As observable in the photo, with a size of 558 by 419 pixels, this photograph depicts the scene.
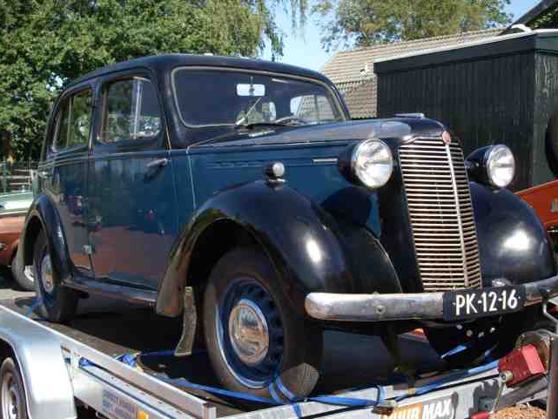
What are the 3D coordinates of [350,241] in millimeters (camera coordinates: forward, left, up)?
(3099, -311, -140)

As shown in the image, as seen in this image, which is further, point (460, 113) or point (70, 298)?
point (460, 113)

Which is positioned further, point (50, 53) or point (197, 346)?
point (50, 53)

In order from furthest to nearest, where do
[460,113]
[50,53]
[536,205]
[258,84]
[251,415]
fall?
[50,53]
[460,113]
[536,205]
[258,84]
[251,415]

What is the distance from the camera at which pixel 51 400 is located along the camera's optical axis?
137 inches

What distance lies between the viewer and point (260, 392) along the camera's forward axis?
3025mm

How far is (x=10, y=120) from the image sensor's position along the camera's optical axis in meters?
22.7

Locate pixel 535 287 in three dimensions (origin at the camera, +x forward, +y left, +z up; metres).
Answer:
(3.29, -1.19, -0.36)

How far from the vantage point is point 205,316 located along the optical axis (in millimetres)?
3417

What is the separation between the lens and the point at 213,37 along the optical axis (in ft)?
77.7

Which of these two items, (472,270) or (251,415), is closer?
(251,415)

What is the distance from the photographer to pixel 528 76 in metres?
7.72

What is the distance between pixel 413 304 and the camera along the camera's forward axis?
2.84 m

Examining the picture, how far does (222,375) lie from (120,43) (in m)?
20.7

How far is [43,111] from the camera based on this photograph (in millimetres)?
23439

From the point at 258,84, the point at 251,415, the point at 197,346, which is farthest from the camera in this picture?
the point at 258,84

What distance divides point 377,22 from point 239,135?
1635 inches

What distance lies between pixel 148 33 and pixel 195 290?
20.1m

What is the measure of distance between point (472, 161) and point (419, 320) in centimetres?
118

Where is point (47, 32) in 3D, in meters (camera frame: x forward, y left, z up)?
(22.98, 7.44, 5.68)

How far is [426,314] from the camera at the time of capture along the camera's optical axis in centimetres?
287

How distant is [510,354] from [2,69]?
22.1 metres

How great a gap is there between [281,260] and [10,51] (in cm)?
2194
